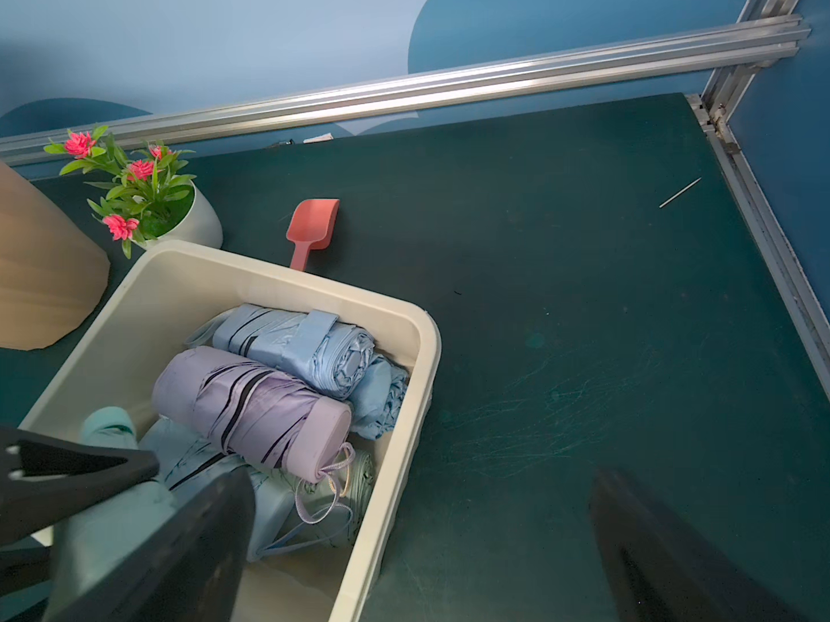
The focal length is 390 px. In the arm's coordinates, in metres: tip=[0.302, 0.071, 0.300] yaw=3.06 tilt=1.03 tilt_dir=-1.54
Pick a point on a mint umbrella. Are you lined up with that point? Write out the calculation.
Mint umbrella: at (108, 428)
Going straight down, the gripper lands at: (480, 530)
Error right in the picture ≈ -0.223 m
Error up in the picture ≈ 0.047 m
Picture right, in the arm's axes = (cos(yaw), sin(yaw)) = (cos(3.06), sin(3.06)) = (-0.997, 0.082)
Picture up, in the arm's axes = (-sin(yaw), cos(yaw)) = (-0.082, -0.997)
Move = error right * picture right + error up * picture up = -0.223 * (-0.997, 0.082) + 0.047 * (-0.082, -0.997) = (0.218, -0.065) m
Goal = tip + move = (0.302, 0.071) + (0.218, -0.065) = (0.520, 0.006) m
Length of the move = sqrt(0.218^2 + (-0.065)^2) = 0.227 m
Lined up (within 0.02 m)? 0.227 >= 0.02, so no
